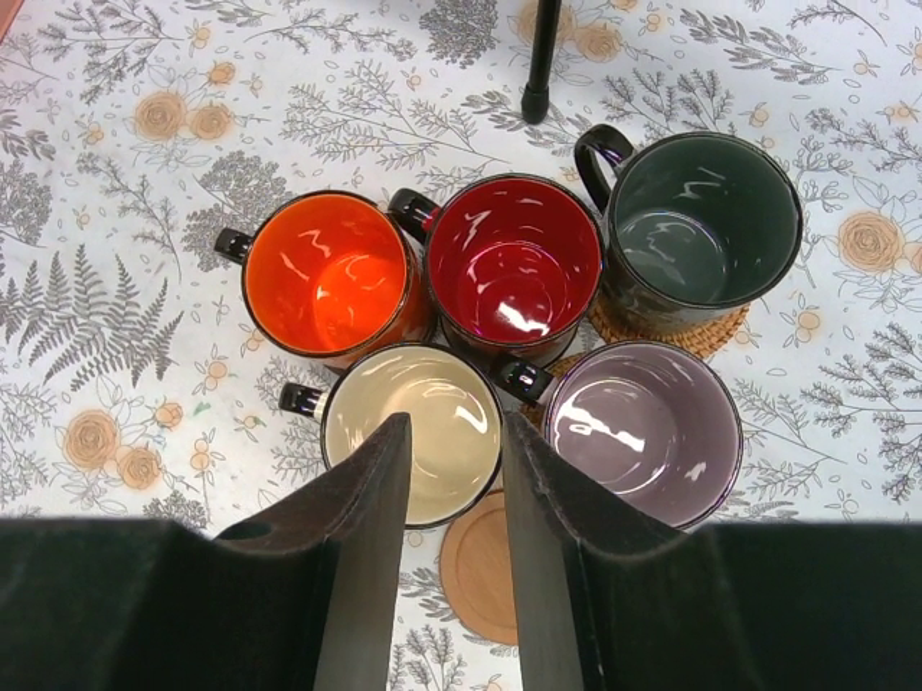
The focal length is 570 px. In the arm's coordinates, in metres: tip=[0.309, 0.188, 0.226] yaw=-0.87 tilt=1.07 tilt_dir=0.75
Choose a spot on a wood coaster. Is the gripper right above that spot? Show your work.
Wood coaster: pixel (483, 569)
Going straight down, the gripper lands at: (483, 441)
Offset right in the picture ≈ -0.006 m
Offset up in the picture ≈ -0.072 m
Picture right, in the arm's axes = (cos(yaw), sin(yaw)) = (cos(-0.87), sin(-0.87)) = (0.645, -0.764)
Picture up, in the arm's axes = (-sin(yaw), cos(yaw)) = (0.764, 0.645)
Move = offset right × picture right + offset up × picture up = -0.006 × (0.645, -0.764) + (-0.072) × (0.764, 0.645) = (-0.059, -0.042) m
Target = tip + move = (0.309, 0.188) + (-0.059, -0.042) = (0.250, 0.146) m
Length of the move = √((-0.059)² + (-0.042)²) = 0.072 m
Lined up (within 0.02 m)? 0.072 ≥ 0.02, so no
